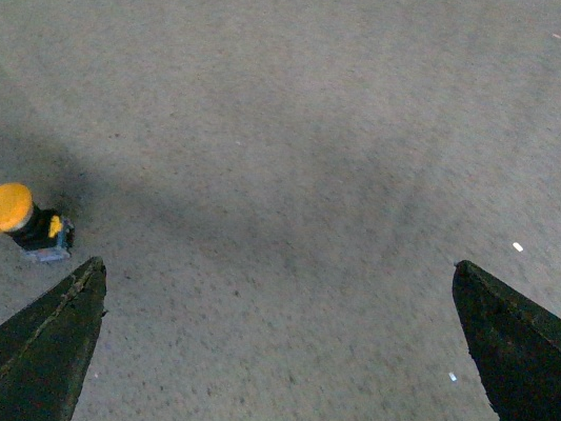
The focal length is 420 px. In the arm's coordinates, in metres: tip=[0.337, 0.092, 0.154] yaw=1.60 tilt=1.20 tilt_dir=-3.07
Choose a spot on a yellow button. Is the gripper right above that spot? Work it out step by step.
Yellow button: pixel (5, 209)
Spot straight below the gripper: (290, 415)
Gap right in the picture ~ -0.187 m
Gap up in the picture ~ 0.114 m
Picture right, in the arm's axes = (cos(yaw), sin(yaw)) = (cos(1.60), sin(1.60)) = (-0.029, 1.000)
Picture up, in the arm's axes = (-sin(yaw), cos(yaw)) = (-1.000, -0.029)
Move = gap right * picture right + gap up * picture up = -0.187 * (-0.029, 1.000) + 0.114 * (-1.000, -0.029) = (-0.109, -0.190) m
Target = tip + move = (0.337, 0.092) + (-0.109, -0.190) = (0.228, -0.098) m
Length of the move = sqrt((-0.109)**2 + (-0.190)**2) = 0.219 m
Lined up (within 0.02 m)? 0.219 >= 0.02, so no
